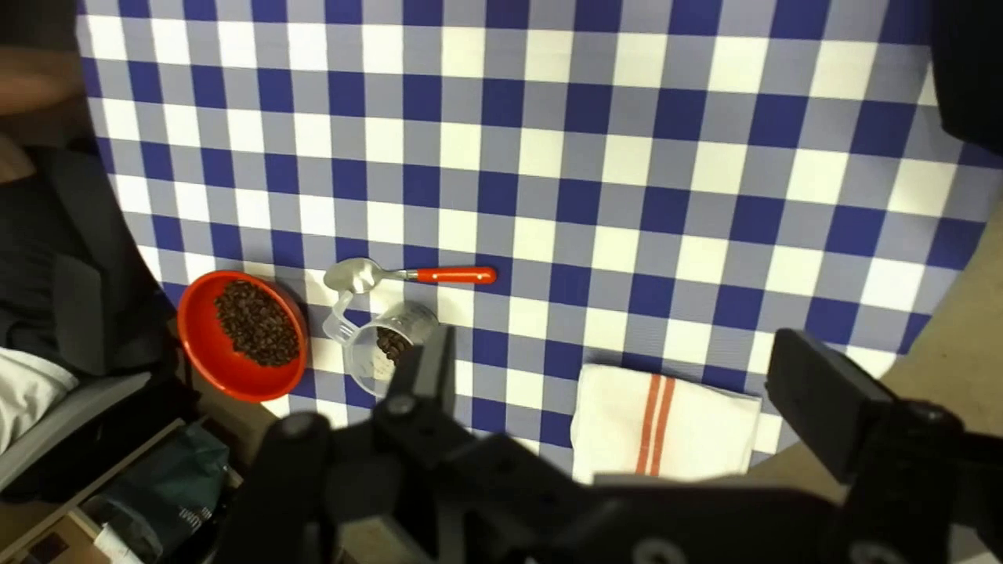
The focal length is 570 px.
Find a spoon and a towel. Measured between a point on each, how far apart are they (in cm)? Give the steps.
Spoon: pixel (353, 275), depth ~ 62.2 cm
Towel: pixel (660, 425), depth ~ 57.2 cm
Difference in the image plane ~ 35.1 cm
Depth difference = 62.2 - 57.2 = 5.0 cm
Distance = sqrt(difference in the image plane**2 + depth difference**2) = sqrt(35.1**2 + 5.0**2) = 35.5 cm
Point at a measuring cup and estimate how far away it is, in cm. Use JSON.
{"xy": [409, 318], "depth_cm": 59.3}
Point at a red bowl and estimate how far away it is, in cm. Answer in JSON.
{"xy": [252, 382], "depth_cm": 68.3}
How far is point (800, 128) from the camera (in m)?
0.482
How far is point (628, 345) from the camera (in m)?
0.587
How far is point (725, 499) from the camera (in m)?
0.093
